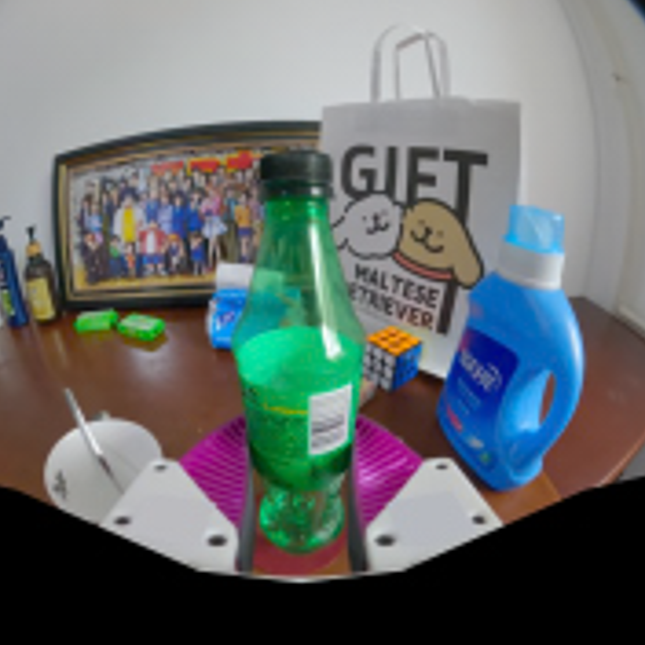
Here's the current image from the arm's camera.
> Check: the spot at pixel (196,170) nearer than 95 cm to camera? (yes/no)
yes
> Work out how far the spot at pixel (185,104) is from the spot at pixel (196,170).
16.5 cm
> Is the spot at pixel (507,390) at a shallower depth than the spot at pixel (170,474)? (yes/no)
no
